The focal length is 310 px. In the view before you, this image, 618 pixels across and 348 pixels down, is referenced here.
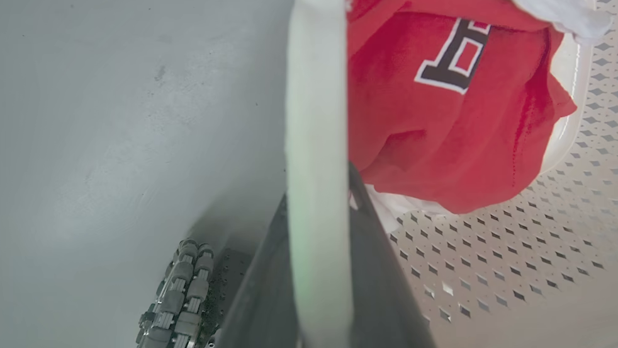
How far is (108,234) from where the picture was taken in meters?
0.450

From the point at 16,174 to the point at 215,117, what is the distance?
26.1 cm

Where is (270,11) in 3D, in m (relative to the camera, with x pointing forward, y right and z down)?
(0.366, -0.047, -0.200)

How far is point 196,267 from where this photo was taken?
34.8 centimetres

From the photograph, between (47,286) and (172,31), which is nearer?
(172,31)

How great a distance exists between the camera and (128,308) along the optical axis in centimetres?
49.8

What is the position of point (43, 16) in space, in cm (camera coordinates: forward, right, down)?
(34.6, -30.4, -17.9)

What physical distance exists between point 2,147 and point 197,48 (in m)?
0.274

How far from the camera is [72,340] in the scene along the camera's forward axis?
0.507 metres

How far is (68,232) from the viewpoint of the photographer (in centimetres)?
44.1

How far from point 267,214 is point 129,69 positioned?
263 millimetres

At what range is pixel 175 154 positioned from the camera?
42.2cm

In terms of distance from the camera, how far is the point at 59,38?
0.356 meters

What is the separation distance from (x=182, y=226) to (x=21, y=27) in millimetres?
305

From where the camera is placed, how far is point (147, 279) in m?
0.483

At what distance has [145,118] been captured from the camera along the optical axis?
0.400 m

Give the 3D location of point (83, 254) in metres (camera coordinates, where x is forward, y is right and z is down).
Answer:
(0.456, -0.317, 0.112)

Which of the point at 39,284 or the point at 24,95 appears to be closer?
the point at 24,95

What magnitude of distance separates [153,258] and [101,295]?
0.330 ft

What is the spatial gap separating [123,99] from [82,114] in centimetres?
5.3

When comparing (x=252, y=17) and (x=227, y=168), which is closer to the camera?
(x=252, y=17)
